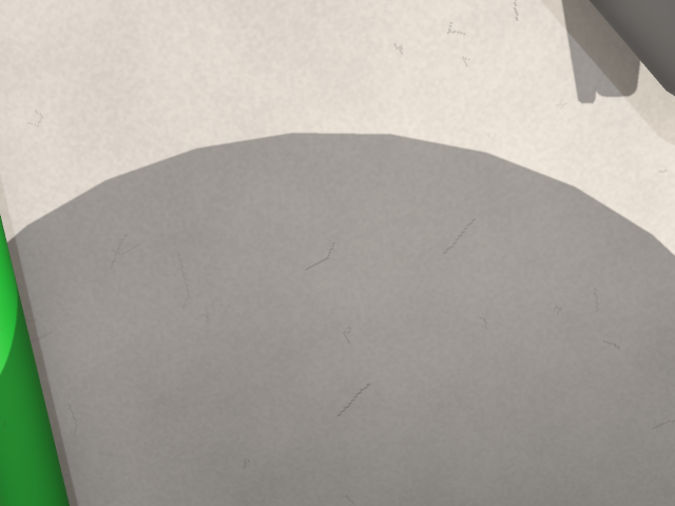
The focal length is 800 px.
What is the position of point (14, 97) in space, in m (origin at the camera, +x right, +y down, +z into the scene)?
(-0.045, -0.022, 0.110)

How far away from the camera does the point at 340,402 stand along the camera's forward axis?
12.5 centimetres

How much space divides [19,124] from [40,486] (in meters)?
0.054

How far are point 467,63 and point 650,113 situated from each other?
0.087 ft

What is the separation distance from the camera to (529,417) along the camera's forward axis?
12.7cm

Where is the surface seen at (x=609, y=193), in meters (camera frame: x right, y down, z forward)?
(0.039, -0.009, 0.117)

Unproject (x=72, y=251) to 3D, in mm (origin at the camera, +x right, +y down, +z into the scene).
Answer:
(-39, 0, 117)

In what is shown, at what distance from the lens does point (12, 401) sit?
0.372 ft

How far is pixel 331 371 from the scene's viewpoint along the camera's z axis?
124mm

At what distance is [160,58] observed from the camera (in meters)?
0.109

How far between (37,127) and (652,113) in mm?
86

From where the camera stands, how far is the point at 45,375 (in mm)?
122

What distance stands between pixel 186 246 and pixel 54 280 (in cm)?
2.1

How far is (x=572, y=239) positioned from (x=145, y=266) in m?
0.063

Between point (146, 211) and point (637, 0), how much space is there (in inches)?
2.79

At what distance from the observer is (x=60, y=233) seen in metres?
0.116

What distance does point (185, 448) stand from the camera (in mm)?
127

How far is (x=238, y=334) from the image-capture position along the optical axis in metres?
0.121
